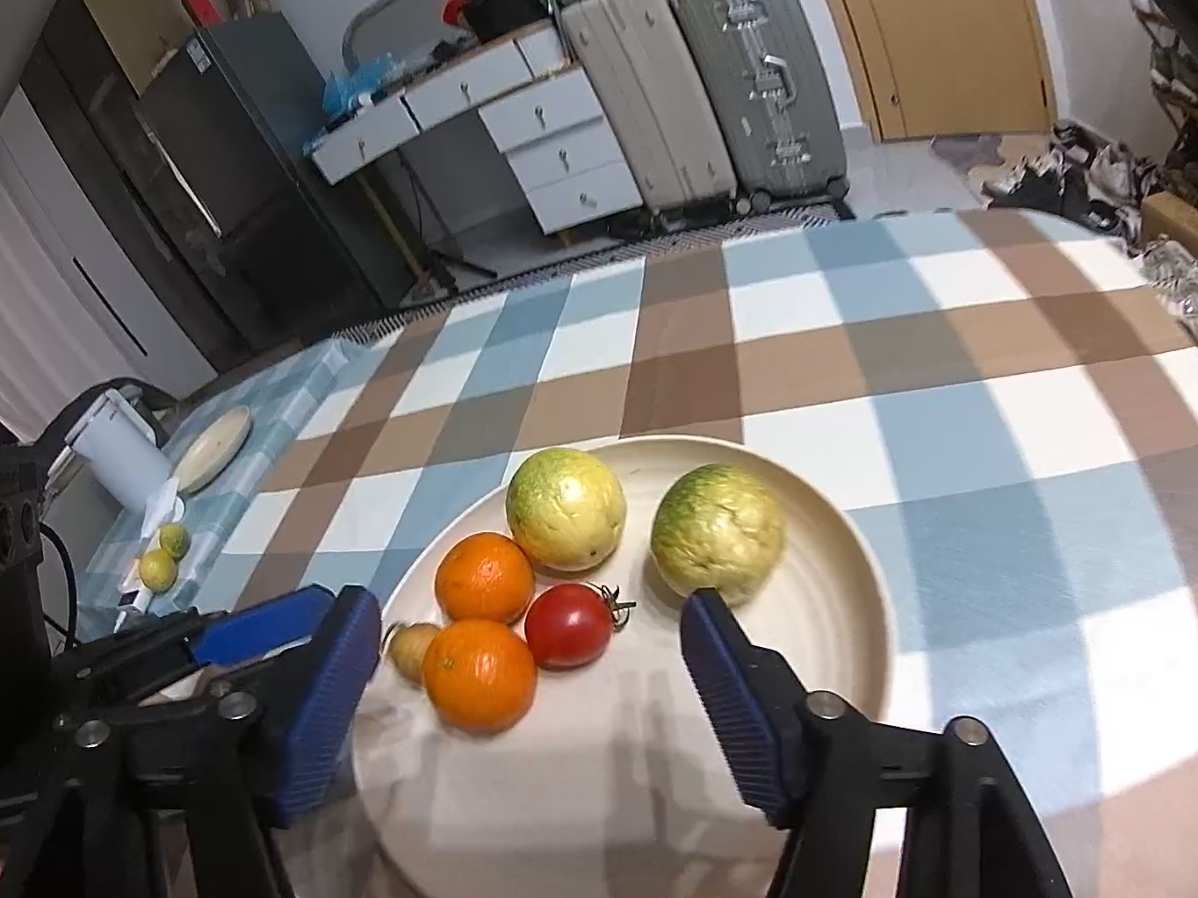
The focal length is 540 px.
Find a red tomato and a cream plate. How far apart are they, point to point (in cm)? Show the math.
Red tomato: at (571, 623), depth ~ 18.0 cm
Cream plate: at (600, 825), depth ~ 14.7 cm
Gap across the image ~ 6.4 cm
Depth gap = 18.0 - 14.7 = 3.3 cm
Total distance = sqrt(gap across the image**2 + depth gap**2) = sqrt(6.4**2 + 3.3**2) = 7.2 cm
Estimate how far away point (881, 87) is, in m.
1.31
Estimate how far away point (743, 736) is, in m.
0.08
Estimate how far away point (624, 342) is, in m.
0.34
